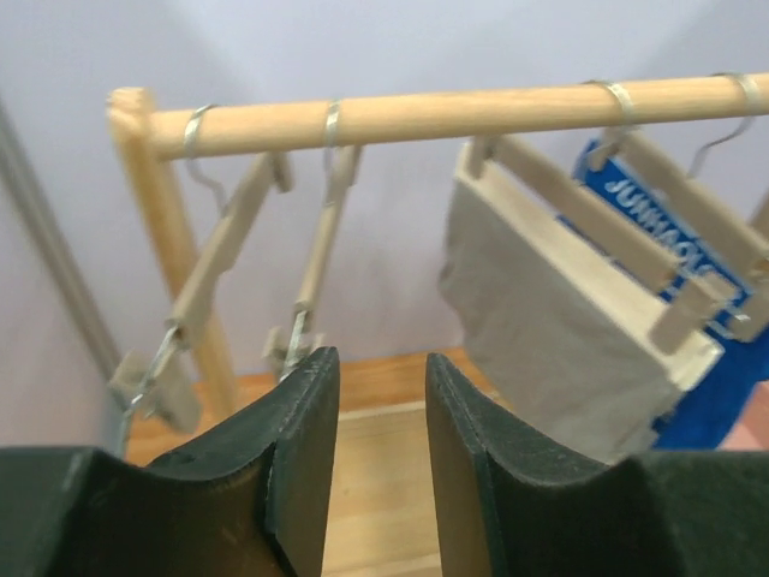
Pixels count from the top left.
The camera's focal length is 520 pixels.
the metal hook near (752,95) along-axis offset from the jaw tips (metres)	0.242
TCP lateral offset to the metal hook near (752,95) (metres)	0.245 to the right
